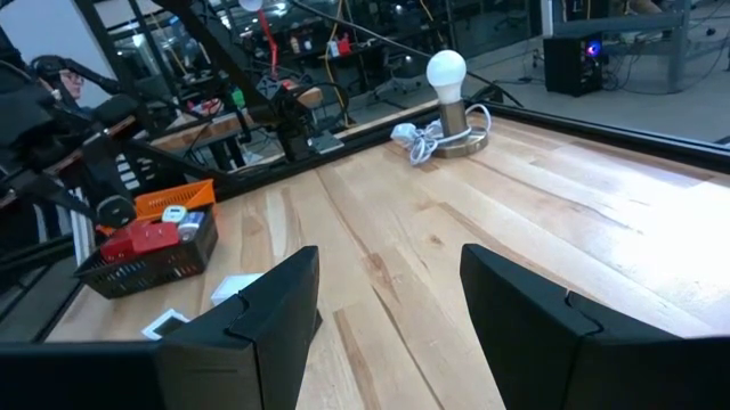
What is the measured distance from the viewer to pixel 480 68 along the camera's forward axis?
14.811 ft

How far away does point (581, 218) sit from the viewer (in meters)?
0.362

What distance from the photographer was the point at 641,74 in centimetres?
310.5

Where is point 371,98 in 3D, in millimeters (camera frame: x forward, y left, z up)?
(4271, -94, 1187)

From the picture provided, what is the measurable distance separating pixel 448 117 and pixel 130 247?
490 millimetres

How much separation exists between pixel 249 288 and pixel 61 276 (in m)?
0.683

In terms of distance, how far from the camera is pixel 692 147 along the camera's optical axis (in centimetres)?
39.0

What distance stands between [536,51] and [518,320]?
4.999m

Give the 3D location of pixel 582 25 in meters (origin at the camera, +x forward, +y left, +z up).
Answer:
(3.167, -1.883, 1.516)

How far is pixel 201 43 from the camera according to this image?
574 millimetres

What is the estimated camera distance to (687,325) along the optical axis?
0.772ft

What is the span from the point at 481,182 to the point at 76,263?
2.136 ft

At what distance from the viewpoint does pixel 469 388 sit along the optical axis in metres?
0.238

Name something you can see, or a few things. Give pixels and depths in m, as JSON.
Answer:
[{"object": "white bulb", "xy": [446, 70], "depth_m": 0.574}, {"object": "black tray", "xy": [149, 264], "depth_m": 0.444}]

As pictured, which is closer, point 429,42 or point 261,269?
point 261,269

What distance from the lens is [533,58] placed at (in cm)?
413.9

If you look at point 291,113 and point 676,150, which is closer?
point 676,150

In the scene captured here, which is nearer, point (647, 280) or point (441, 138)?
point (647, 280)
